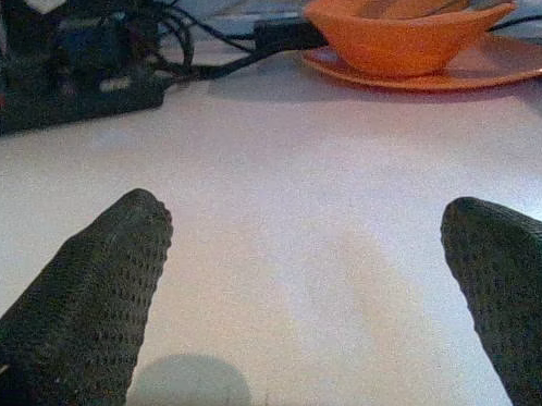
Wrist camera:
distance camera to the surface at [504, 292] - 8 centimetres
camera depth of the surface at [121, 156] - 31 centimetres
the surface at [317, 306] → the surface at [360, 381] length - 4 centimetres
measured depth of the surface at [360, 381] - 14 centimetres
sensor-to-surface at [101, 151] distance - 32 centimetres
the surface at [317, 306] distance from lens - 17 centimetres
